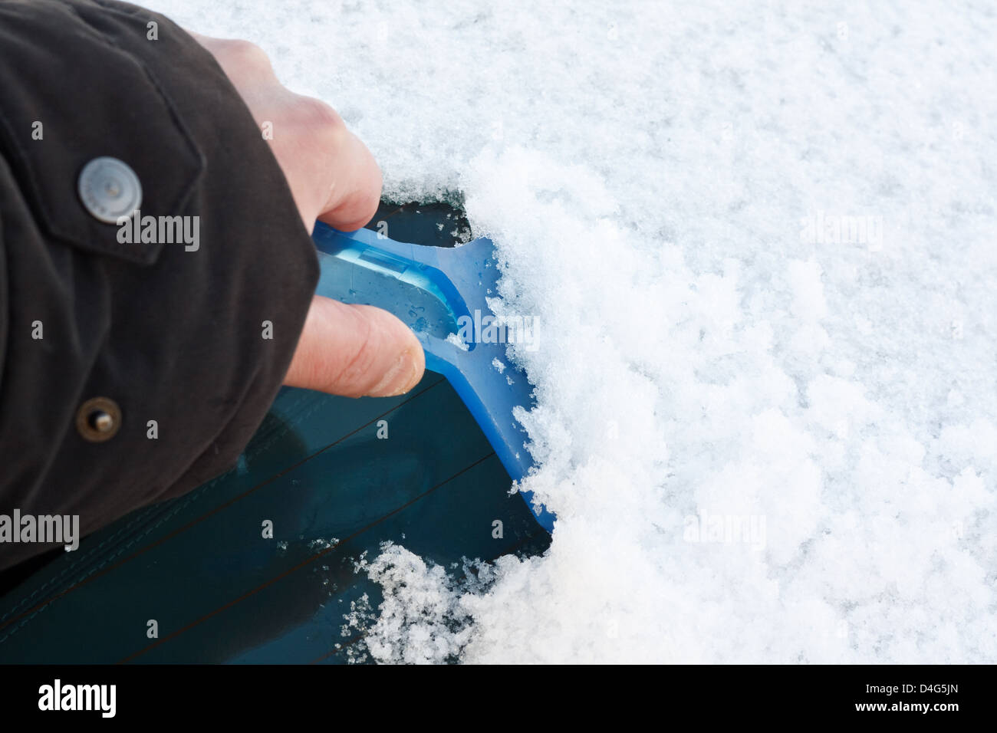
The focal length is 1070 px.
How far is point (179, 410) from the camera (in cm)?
23.6
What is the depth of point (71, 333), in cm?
21.5
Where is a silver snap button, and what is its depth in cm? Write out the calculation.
Position in the image: (109, 189)
Edges: (90, 161), (126, 215)
Size in pixels = sqrt((126 - 90)**2 + (215 - 161)**2) = 65 px
Actual size ~ 1.4 cm
Depth = focal length * actual size / size in pixels = 1070 * 1.4 / 65 = 23.0 cm
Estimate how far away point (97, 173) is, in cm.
22.0
